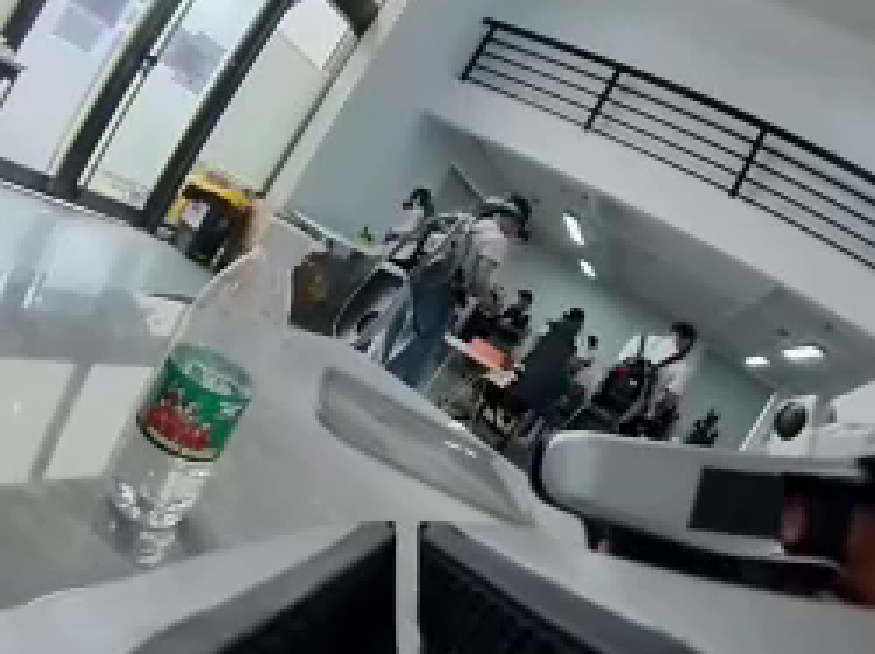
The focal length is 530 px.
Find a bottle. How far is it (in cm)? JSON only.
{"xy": [218, 365], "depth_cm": 31.0}
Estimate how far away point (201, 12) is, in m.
3.447
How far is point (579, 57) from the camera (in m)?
5.088
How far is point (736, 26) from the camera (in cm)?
443.5
